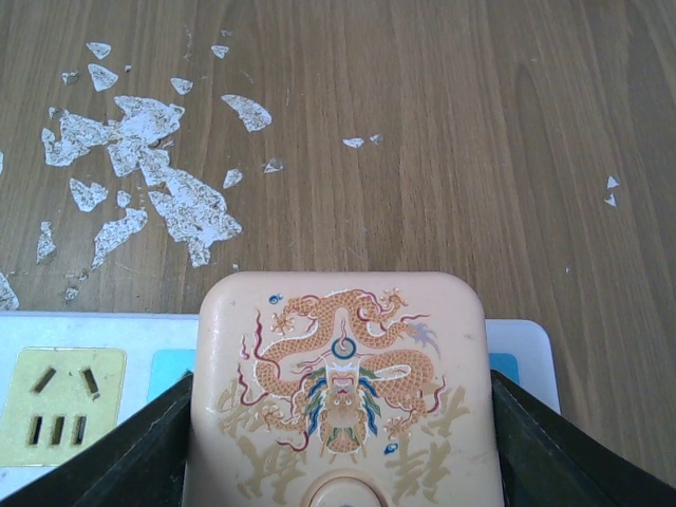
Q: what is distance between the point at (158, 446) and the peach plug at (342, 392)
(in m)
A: 0.031 meters
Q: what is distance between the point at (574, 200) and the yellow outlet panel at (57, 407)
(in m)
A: 0.217 meters
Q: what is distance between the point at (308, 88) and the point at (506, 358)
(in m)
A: 0.150 meters
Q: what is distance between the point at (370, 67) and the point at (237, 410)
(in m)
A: 0.185 meters
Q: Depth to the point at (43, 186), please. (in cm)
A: 17.7 centimeters
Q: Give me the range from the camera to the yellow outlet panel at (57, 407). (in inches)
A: 4.9 inches
